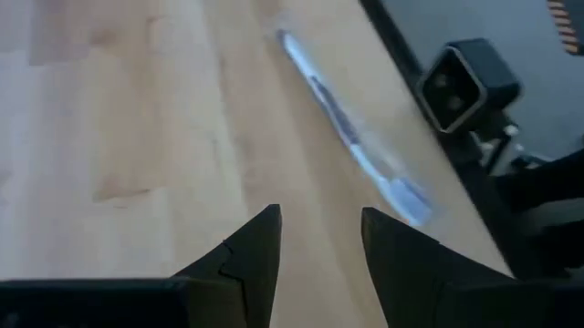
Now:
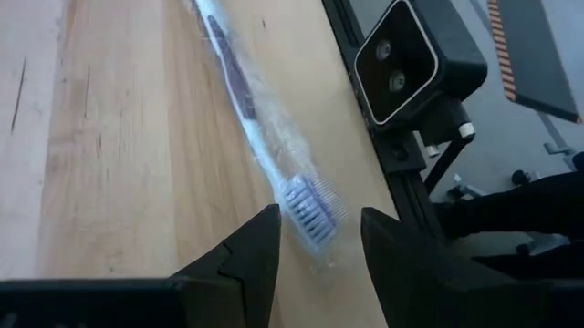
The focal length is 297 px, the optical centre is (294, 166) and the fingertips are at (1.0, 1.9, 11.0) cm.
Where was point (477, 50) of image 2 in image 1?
[509, 73]
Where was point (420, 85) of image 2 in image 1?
[470, 105]
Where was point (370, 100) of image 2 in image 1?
[436, 116]
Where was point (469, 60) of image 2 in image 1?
[504, 83]
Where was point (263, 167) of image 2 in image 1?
[369, 174]
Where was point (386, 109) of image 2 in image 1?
[447, 122]
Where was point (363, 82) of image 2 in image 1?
[428, 102]
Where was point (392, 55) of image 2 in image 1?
[448, 84]
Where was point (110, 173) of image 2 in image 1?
[278, 192]
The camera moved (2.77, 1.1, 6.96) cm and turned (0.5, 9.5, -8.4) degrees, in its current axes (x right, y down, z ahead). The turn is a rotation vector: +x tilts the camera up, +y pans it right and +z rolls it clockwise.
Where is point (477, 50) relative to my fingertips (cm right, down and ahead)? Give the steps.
Same point in image 1: (509, 73)
Lens distortion: small
Without the rotation = (509, 73) rotated by (-0.5, -9.5, 8.4) degrees = (451, 111)
Shift in y = 111 − 50 = 61 px
Pixels from centre = 111 − 166 = -55 px
Depth = (focal length × move down − pixels from centre × move ahead) / shift = (297 × 1.1 − (-55) × 6.96) / 61 = (326.7 − (-382.8)) / 61 = 709.5 / 61 = 11.6 cm
Right of the camera ≈ 7.3 cm
Down from the camera ≈ -4.6 cm
Offset = (right, down, depth) − fingertips = (7.3, -4.6, 11.6) − (1.0, 1.9, 11.0) = (6.3, -6.5, 0.6) cm
Between the fingers? no
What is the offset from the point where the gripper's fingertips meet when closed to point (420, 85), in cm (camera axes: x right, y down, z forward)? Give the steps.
Same point in image 1: (470, 105)
Lens distortion: small
Without the rotation = (470, 105) rotated by (-0.5, -9.5, 8.4) degrees = (415, 133)
Shift in y = 133 − 85 = 48 px
Pixels from centre = 133 − 166 = -33 px
Depth = (focal length × move down − pixels from centre × move ahead) / shift = (297 × 1.1 − (-33) × 6.96) / 48 = (326.7 − (-229.68)) / 48 = 556.38 / 48 = 11.6 cm
Right of the camera = (x − centre x) × depth / focal length = (420 − 294) × 11.6 / 297 = 4.9 cm
Down from the camera = (y − centre y) × depth / focal length = (85 − 166) × 11.6 / 297 = -3.2 cm
Offset = (right, down, depth) − fingertips = (4.9, -3.2, 11.6) − (1.0, 1.9, 11.0) = (3.9, -5.1, 0.6) cm
Between the fingers? no
